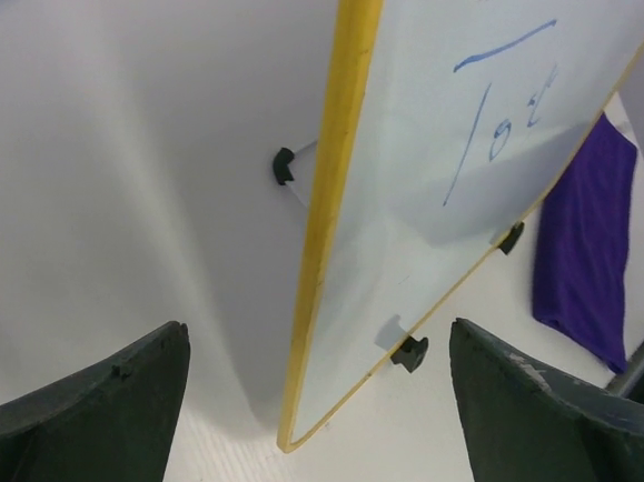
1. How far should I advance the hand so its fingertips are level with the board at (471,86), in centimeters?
4.8 centimeters
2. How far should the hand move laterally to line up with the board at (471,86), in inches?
right: 1.8 inches
